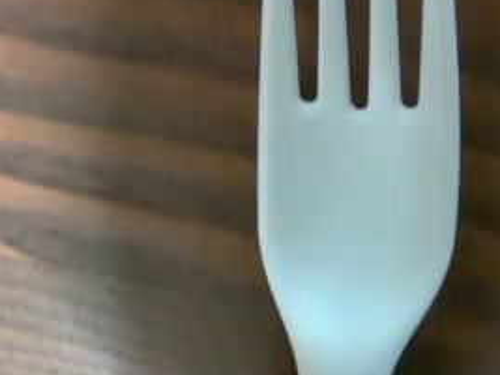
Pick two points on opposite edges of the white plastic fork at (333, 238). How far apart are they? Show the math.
True size ≈ 2.6 cm
Opposite edges: (261, 238), (454, 238)
Size in pixels = 454 − 261 = 193 px
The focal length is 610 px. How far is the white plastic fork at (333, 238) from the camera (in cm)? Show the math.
Depth = focal length × true size ÷ size in pixels = 610 × 2.6 ÷ 193 = 8.2 cm
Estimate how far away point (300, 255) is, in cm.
8.3
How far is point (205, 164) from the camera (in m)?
0.084
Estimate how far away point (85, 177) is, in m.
0.086
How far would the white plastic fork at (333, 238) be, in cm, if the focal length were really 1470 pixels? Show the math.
Depth = focal length × true size ÷ size in pixels = 1470 × 2.6 ÷ 193 = 19.8 cm
